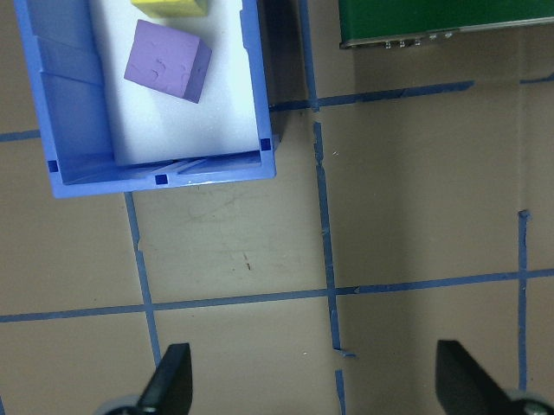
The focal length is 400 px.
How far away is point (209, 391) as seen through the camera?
1.807 ft

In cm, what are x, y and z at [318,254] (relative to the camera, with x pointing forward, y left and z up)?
(50.4, -4.8, -5.9)

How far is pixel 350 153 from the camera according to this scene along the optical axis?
47.7 cm

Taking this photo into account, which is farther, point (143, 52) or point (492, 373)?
point (492, 373)

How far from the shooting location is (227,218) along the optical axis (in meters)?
0.500

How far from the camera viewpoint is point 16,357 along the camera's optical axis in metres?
0.555

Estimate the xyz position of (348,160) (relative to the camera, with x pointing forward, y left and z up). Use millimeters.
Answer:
(479, -81, 57)

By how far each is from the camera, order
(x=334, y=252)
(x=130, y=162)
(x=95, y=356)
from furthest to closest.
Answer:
(x=95, y=356), (x=334, y=252), (x=130, y=162)

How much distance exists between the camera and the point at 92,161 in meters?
0.408

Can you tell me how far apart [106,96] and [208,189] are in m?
0.153

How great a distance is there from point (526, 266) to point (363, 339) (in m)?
0.221

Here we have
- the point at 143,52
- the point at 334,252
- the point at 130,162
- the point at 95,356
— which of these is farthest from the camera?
the point at 95,356

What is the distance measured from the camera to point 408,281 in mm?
505

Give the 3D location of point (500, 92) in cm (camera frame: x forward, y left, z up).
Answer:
(45.5, -25.1, 13.1)

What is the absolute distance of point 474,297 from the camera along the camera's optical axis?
50.5 centimetres

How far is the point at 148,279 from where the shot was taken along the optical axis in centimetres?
52.2

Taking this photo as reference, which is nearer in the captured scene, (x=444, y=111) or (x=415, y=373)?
(x=444, y=111)

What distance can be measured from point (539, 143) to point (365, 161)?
0.201 metres

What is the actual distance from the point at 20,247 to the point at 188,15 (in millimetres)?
367

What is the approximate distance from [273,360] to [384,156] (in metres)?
0.304

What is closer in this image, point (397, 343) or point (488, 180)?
point (488, 180)

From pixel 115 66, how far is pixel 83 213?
19.0 cm

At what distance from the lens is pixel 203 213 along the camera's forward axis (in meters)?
0.501
